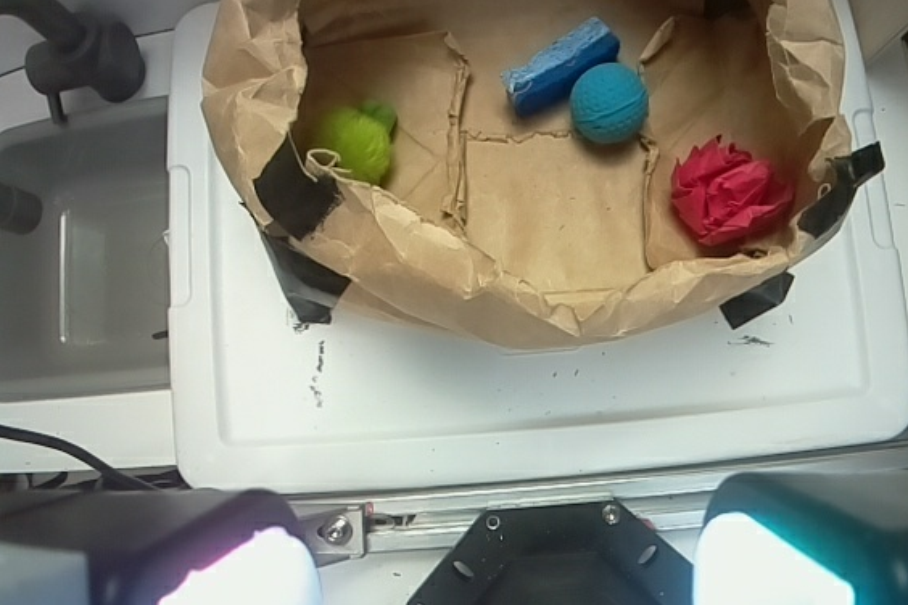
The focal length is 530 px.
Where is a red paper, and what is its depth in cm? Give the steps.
Location: (730, 193)
Edge pixels: (687, 156), (766, 234)
Apparent size = √((766 − 687)² + (234 − 156)²) = 111 px
Physical size ≈ 5.5 cm
Distance = focal length × physical size / apparent size = 530 × 5.5 / 111 = 26.3 cm
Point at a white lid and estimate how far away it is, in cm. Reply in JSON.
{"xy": [528, 401], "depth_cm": 28.9}
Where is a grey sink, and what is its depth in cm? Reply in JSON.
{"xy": [79, 248], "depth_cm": 32.5}
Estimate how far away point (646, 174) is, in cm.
29.8
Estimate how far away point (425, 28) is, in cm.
30.8
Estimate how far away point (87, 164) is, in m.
0.325
